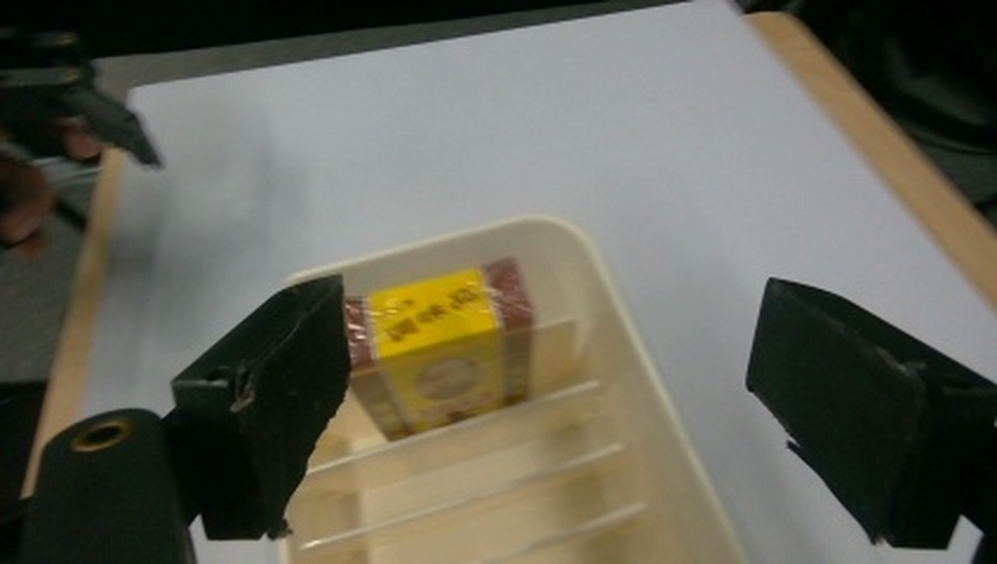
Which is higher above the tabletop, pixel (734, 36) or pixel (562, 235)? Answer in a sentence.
Of pixel (734, 36) and pixel (562, 235), pixel (562, 235) is higher.

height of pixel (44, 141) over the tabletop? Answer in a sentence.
Measured up from the tabletop, pixel (44, 141) is at 10.6 cm.

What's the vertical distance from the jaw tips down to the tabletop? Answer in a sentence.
The tool tip's height over the tabletop is 16.1 cm.

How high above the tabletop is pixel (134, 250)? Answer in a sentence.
Relative to the tabletop, the height of pixel (134, 250) is 0.0 cm.

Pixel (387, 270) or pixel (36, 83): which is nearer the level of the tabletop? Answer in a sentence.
The one that's lower is pixel (387, 270).

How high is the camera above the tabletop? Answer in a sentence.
The lens's height over the tabletop is 26.1 cm.

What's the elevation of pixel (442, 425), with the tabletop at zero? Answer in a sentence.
Relative to the tabletop, the height of pixel (442, 425) is 6.0 cm.

